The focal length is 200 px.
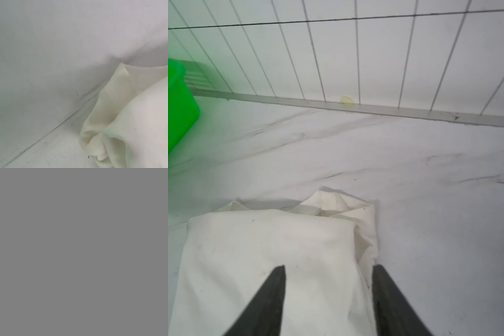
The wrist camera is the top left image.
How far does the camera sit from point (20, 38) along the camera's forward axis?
5.56 inches

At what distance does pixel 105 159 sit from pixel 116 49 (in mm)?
79

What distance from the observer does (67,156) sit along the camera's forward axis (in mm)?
144

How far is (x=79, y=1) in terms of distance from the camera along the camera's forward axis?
0.151 meters

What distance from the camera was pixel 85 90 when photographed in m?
0.149

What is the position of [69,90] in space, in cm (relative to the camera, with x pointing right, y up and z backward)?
(-0.9, -0.5, -14.7)

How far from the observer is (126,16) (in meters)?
0.159

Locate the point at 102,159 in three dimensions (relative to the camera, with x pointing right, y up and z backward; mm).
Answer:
(15, -51, -145)

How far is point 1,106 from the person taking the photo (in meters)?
0.137

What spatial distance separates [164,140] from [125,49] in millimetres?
73

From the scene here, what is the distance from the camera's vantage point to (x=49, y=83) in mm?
144

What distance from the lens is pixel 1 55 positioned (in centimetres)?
13.8

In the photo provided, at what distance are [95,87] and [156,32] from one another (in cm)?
7.1

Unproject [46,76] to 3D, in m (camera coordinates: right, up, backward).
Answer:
(-0.024, 0.004, -0.144)

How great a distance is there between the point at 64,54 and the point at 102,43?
0.030 m

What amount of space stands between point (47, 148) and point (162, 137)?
0.276ft

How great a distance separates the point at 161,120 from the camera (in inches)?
5.67

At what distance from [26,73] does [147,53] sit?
0.095m
